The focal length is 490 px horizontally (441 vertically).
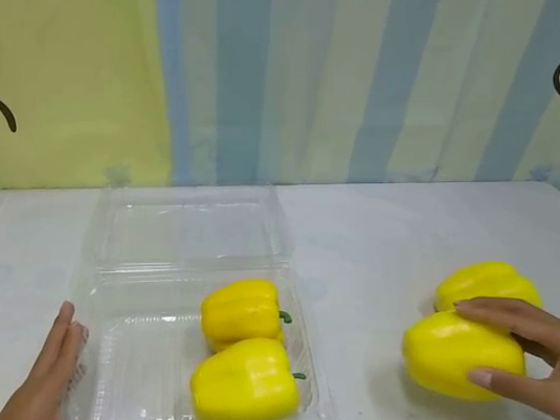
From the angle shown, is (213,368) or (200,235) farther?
(200,235)

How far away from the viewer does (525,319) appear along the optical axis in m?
0.416

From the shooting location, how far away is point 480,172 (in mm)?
733

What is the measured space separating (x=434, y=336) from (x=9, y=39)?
0.516m

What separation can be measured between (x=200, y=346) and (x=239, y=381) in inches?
4.11

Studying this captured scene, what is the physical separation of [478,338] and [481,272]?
120 millimetres

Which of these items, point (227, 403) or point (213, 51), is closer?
point (227, 403)

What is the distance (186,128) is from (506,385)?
43.2 cm

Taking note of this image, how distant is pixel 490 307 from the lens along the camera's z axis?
0.425 meters

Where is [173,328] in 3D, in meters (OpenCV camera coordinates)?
(-0.110, 0.134, 0.509)

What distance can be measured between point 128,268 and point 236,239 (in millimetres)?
136

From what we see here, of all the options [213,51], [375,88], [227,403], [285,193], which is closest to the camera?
[227,403]

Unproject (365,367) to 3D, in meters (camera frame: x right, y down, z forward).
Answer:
(0.081, 0.168, 0.503)

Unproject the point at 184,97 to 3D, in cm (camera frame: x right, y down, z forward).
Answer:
(-11.3, -14.8, 56.1)

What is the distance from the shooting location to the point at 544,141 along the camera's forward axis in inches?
27.51

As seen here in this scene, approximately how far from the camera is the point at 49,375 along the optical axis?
14.98 inches

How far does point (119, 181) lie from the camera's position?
2.136 ft

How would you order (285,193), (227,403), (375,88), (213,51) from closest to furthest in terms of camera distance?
(227,403), (213,51), (375,88), (285,193)

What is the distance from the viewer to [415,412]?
1.560ft

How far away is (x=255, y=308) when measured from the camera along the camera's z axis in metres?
0.450

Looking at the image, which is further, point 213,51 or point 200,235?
point 200,235

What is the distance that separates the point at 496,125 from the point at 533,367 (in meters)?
0.364

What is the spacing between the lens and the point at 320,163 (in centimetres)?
67.0
